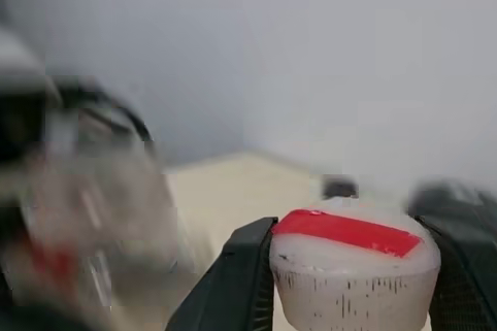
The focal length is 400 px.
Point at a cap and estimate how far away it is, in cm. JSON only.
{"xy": [355, 273], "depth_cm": 7.4}
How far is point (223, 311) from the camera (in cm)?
6.4
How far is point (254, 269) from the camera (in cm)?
7.2
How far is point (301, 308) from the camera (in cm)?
8.0
